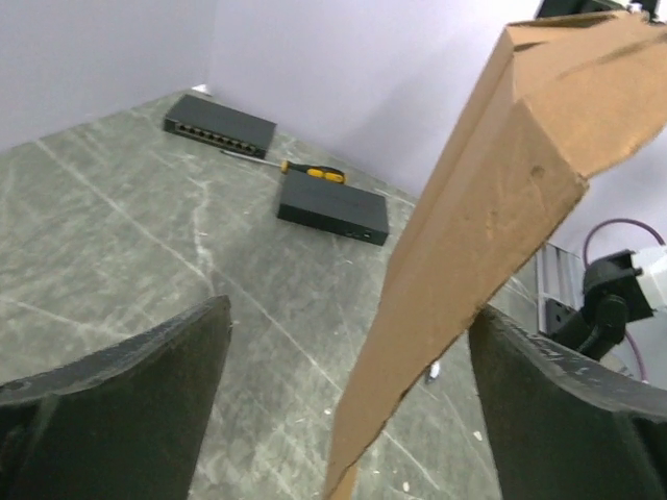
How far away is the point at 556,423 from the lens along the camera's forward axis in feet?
0.254

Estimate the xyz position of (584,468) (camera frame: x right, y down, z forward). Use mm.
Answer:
(39, 34, 67)

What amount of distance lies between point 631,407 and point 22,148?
68.4 cm

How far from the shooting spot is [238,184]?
0.660 m

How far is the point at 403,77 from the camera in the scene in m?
0.771

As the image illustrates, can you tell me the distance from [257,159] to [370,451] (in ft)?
1.590

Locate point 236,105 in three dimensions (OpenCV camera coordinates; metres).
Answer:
(-0.192, -0.286, 0.908)

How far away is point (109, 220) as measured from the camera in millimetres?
526

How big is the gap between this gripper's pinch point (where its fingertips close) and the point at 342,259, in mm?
451

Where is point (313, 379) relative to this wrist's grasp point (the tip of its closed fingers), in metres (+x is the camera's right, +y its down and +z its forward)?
(-0.024, 0.109, 0.294)

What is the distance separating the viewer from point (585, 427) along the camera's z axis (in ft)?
0.219

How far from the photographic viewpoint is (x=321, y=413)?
1.369ft

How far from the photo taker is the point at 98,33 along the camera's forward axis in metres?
0.619

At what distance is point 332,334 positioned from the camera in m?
0.495

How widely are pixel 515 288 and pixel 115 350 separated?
2.186 ft

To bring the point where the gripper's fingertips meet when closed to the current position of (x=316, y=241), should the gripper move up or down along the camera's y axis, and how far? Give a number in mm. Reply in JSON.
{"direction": "up", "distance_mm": 30}

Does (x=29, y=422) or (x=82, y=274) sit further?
(x=82, y=274)

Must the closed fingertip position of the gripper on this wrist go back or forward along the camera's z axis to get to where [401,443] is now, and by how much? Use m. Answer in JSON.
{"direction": "forward", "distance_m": 0.268}

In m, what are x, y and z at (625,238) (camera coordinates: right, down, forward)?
(0.530, -0.022, 0.775)

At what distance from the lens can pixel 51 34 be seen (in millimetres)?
560

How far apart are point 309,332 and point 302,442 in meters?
0.124

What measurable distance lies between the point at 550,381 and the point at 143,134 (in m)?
0.711

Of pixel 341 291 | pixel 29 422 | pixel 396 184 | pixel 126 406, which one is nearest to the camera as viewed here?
pixel 29 422

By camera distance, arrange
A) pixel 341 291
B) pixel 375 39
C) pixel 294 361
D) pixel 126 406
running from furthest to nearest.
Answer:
pixel 375 39
pixel 341 291
pixel 294 361
pixel 126 406

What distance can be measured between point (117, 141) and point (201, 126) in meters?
0.121

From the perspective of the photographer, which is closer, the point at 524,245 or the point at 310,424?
the point at 524,245

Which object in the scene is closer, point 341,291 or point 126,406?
point 126,406
